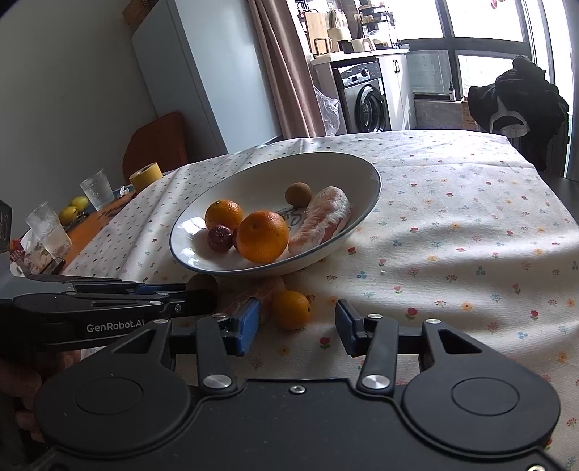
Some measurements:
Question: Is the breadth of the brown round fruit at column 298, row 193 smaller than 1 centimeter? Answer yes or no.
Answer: No

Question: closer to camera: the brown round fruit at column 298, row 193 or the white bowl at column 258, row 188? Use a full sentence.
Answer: Between the white bowl at column 258, row 188 and the brown round fruit at column 298, row 193, the nearer to the camera turns out to be the brown round fruit.

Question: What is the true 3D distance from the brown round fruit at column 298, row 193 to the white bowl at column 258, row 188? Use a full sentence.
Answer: Going straight from the brown round fruit at column 298, row 193 to the white bowl at column 258, row 188 covers 3 inches.

